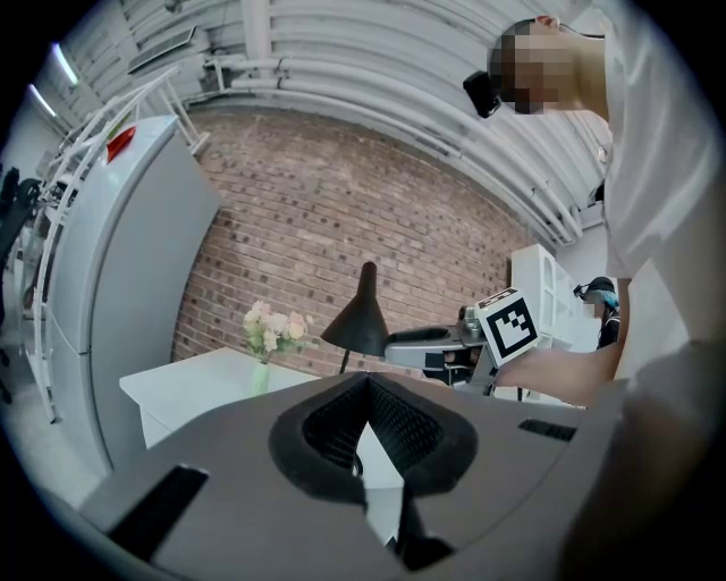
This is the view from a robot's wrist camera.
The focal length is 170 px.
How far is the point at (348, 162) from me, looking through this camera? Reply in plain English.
The range from the camera to the point at (348, 162) is 40.2 in.

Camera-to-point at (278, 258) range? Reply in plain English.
In camera coordinates, the point at (278, 258) has a depth of 33.6 in.

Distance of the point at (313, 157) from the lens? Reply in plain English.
The camera is separated from the point at (313, 157) by 38.1 in.

